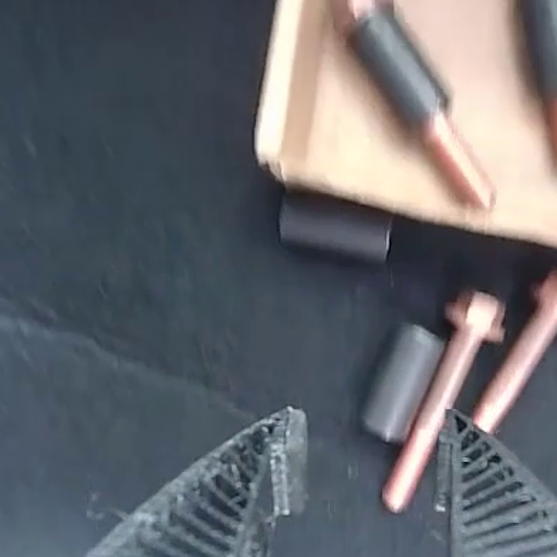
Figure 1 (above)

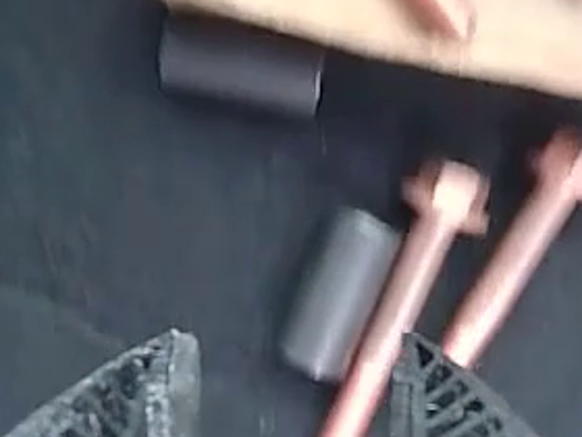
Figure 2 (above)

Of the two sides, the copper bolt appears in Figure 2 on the right.
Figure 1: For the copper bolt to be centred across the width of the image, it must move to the left.
